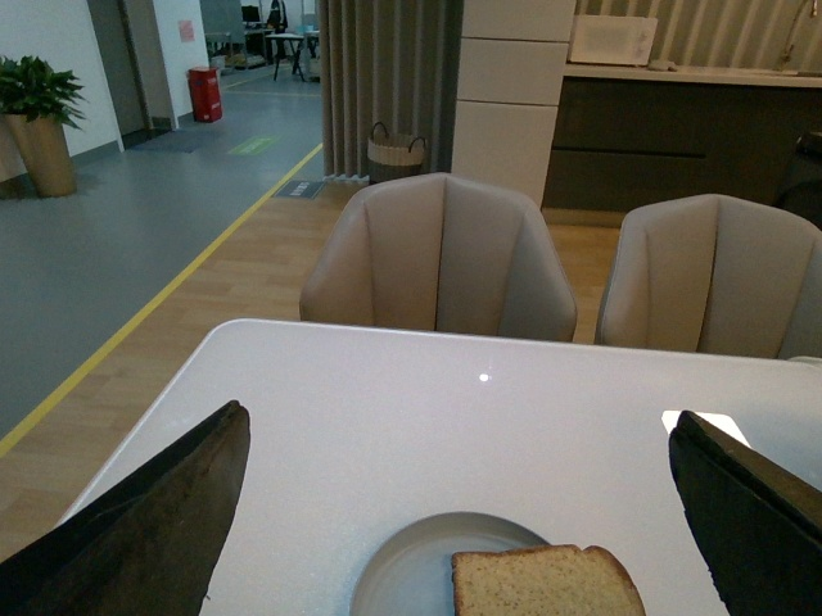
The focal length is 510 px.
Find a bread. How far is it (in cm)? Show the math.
Position in the image: (541, 580)
Opposite edges: (454, 580), (631, 580)
Span in pixels = 631 - 454 = 177 px
True span: about 14.1 cm
Distance = focal length * true span / span in pixels = 510 * 14.1 / 177 = 40.6 cm
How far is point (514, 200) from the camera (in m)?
0.891
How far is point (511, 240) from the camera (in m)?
0.894
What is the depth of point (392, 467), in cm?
56.7
